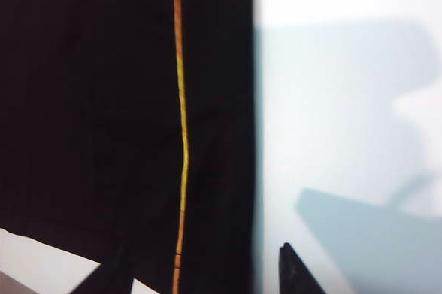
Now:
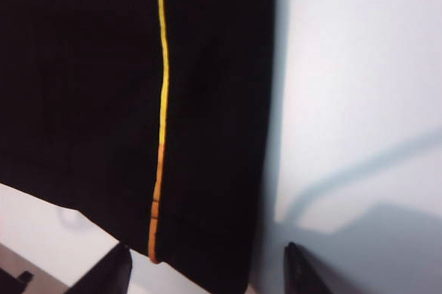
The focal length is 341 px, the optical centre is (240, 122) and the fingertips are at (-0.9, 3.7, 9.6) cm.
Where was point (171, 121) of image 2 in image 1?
[189, 194]
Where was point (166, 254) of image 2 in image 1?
out of view
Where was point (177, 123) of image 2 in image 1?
[193, 196]
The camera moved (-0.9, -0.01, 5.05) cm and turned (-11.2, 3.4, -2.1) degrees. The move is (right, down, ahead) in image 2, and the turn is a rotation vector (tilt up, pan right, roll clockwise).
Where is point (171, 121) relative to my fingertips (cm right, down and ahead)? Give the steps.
Same point in image 1: (189, 194)
Lens distortion: small
Corrected for the turn = (189, 194) rotated by (11.2, -3.4, 2.1) degrees = (168, 124)
Disparity in x = 168 − 171 = -3 px, too small to triangulate
Depth by eye ≈ 11.8 cm
Right of the camera = (x − centre x) × depth / focal length = (171 − 240) × 11.8 / 341 = -2.4 cm
Down from the camera = (y − centre y) × depth / focal length = (121 − 122) × 11.8 / 341 = 0.0 cm
From the fingertips = (right, down, depth) − fingertips = (-2.4, 0.0, 11.8) − (-0.9, 3.7, 9.6) = (-1.5, -3.7, 2.2) cm
Between the fingers? no
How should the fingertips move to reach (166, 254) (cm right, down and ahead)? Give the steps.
Same point in image 1: out of view, so can't triangulate
Depth by eye ≈ 13.0 cm
Right of the camera = (x − centre x) × depth / focal length = (166 − 240) × 13.0 / 341 = -2.8 cm
Down from the camera = (y − centre y) × depth / focal length = (254 − 122) × 13.0 / 341 = 5.0 cm
From the fingertips = (right, down, depth) − fingertips = (-2.8, 5.0, 13.0) − (-0.9, 3.7, 9.6) = (-1.9, 1.3, 3.4) cm
Between the fingers? no
